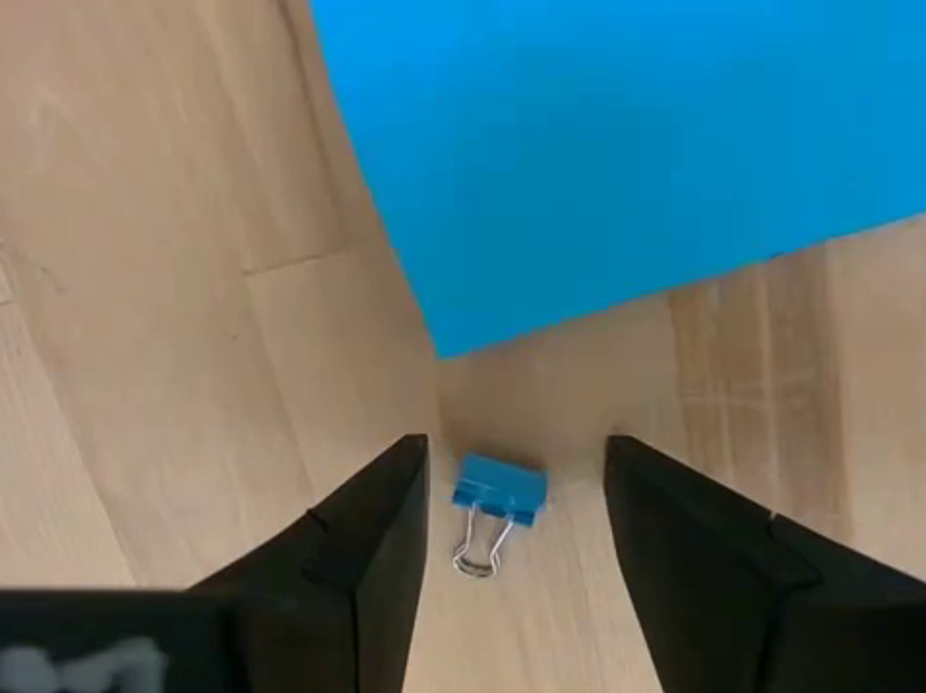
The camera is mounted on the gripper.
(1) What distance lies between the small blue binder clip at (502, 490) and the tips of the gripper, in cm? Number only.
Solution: 0.6
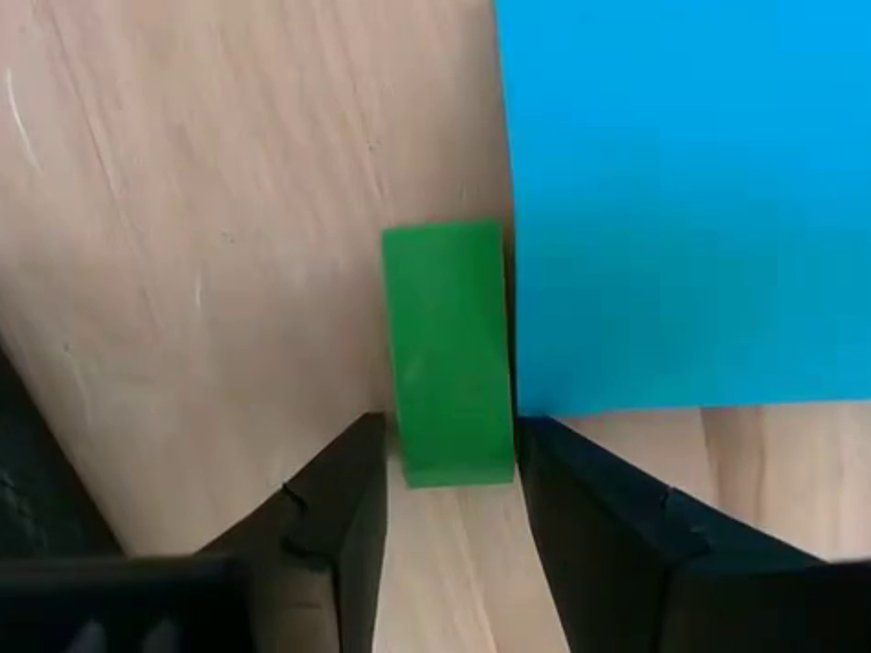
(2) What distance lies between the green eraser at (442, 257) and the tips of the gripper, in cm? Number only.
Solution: 3.4
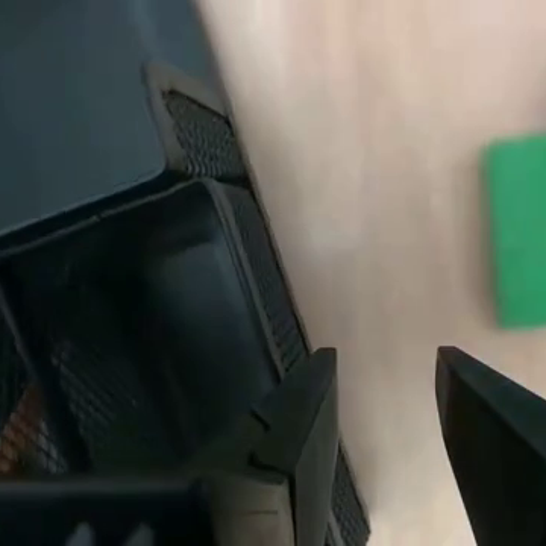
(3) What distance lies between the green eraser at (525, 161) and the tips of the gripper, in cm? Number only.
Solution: 6.0
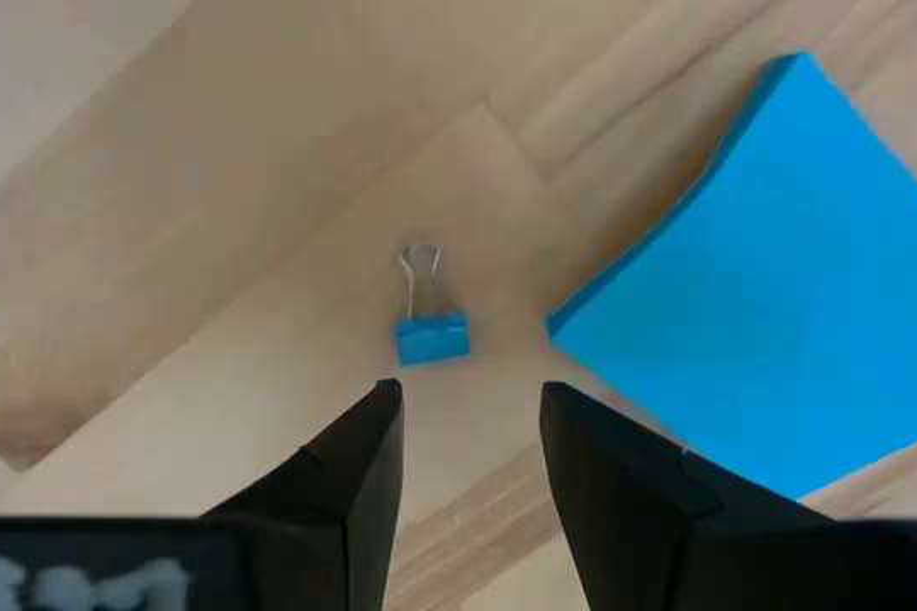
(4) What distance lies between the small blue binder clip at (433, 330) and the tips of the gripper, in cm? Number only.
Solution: 1.7
